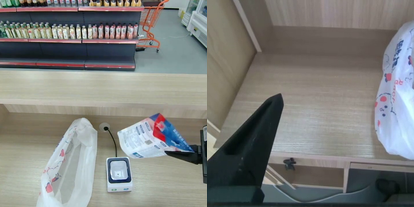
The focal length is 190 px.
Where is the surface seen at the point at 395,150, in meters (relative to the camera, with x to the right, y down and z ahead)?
(0.158, 0.088, 0.339)

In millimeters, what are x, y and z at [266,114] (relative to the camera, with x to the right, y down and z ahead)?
(-23, 6, 105)

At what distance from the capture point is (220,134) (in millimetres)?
468

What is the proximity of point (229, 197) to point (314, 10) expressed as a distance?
638 mm

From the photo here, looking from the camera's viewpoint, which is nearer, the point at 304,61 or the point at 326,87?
the point at 326,87

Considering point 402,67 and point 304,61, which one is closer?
point 402,67

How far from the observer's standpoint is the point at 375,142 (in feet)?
1.328

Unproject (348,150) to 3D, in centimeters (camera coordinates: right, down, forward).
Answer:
(8.0, 10.2, 40.0)

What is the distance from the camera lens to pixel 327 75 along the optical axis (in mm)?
532

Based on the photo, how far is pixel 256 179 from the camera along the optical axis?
0.091 metres

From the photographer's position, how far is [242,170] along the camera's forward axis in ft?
0.262

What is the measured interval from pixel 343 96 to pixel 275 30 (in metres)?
0.354

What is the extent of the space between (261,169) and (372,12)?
0.618 metres

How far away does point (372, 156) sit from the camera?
38.8 centimetres

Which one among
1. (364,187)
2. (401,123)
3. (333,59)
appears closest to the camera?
(401,123)

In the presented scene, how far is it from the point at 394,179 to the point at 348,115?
72.6 cm

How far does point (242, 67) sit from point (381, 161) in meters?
0.443

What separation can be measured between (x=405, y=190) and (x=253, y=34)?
99.0 centimetres

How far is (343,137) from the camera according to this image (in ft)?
1.375

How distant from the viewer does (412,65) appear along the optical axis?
37.1 cm

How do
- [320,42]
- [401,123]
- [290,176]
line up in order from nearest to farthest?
[401,123]
[320,42]
[290,176]

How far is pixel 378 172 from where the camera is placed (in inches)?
39.28

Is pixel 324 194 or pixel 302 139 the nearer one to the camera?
pixel 302 139
